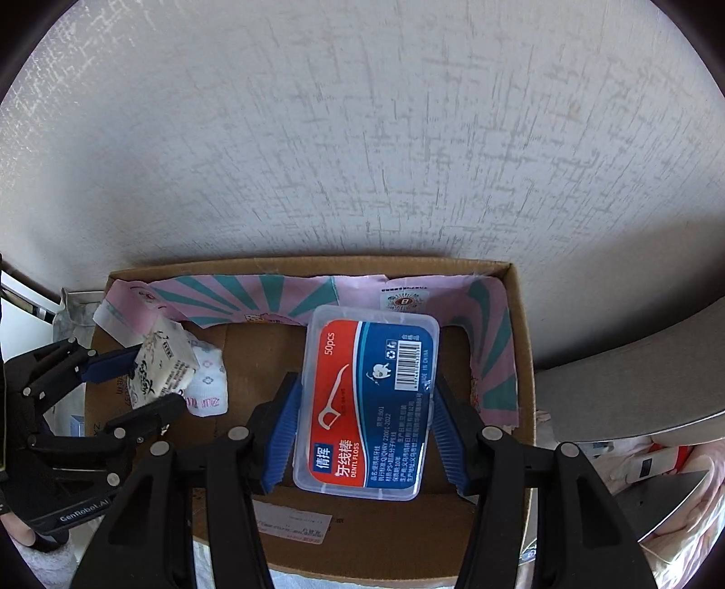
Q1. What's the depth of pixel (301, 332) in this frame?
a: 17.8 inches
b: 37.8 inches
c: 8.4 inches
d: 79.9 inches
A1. c: 8.4 inches

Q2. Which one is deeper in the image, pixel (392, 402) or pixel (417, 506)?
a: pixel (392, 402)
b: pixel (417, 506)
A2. b: pixel (417, 506)

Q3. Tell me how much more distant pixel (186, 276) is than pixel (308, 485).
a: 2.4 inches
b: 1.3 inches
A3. a: 2.4 inches

